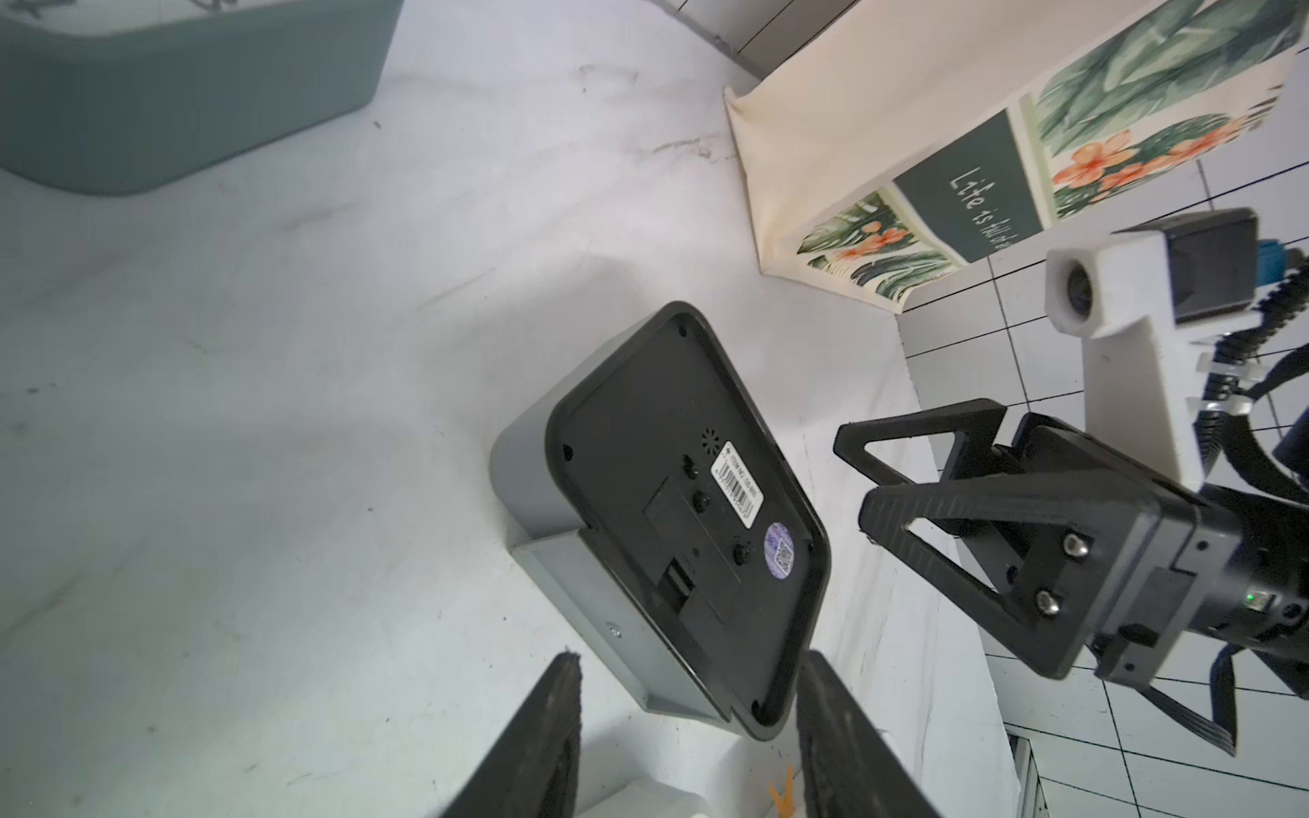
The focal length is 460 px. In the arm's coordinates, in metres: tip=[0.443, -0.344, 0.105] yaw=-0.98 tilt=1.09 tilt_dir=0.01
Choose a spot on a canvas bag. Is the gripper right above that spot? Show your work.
Canvas bag: at (992, 185)
Where the gripper would land: (495, 645)
Gap right in the picture ≈ 0.228 m
Gap up in the picture ≈ 0.247 m
Picture right, in the arm's axes = (cos(yaw), sin(yaw)) = (cos(-0.98), sin(-0.98)) = (0.557, -0.830)
Picture up, in the arm's axes = (-sin(yaw), cos(yaw)) = (0.830, 0.557)
Move = gap right * picture right + gap up * picture up = 0.228 * (0.557, -0.830) + 0.247 * (0.830, 0.557) = (0.332, -0.052) m
Target = tip + move = (0.443, -0.344) + (0.332, -0.052) = (0.775, -0.396) m
Distance to move = sqrt(0.332^2 + (-0.052)^2) = 0.336 m
Lined up (within 0.02 m)? 0.336 >= 0.02, so no
